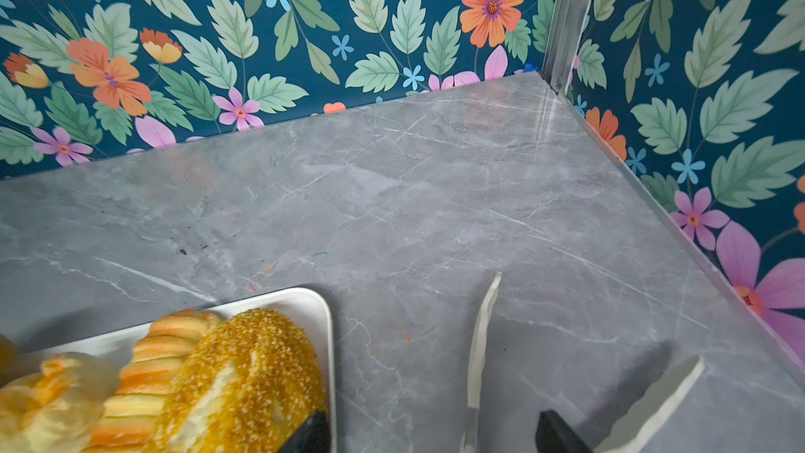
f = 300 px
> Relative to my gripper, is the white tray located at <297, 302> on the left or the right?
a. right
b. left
b. left
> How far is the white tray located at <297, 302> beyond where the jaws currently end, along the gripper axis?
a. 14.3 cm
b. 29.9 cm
a. 14.3 cm
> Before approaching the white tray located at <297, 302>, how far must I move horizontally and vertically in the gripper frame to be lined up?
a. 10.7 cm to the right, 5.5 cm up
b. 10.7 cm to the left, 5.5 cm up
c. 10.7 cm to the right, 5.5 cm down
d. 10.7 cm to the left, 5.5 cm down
d. 10.7 cm to the left, 5.5 cm down
